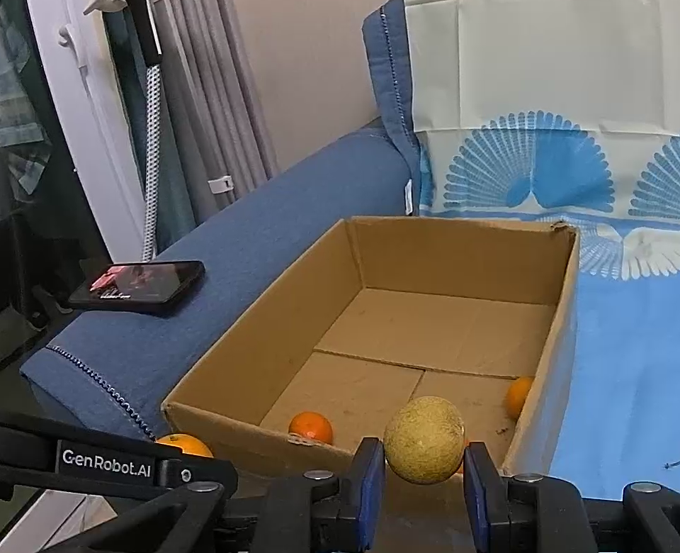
Camera-wise, pixel x=578, y=509 or pixel x=24, y=54, which is closer?
pixel x=578, y=509

What distance is pixel x=488, y=298 from the camera at?
23.8 inches

Along the viewing direction, how far away is pixel x=329, y=110?
45.8 inches

Tell me the distance from the viewpoint to pixel x=537, y=315.
22.0 inches

How far would I have to move to get from pixel x=159, y=211 to pixel x=537, y=315 in a straight line?
31.5 inches

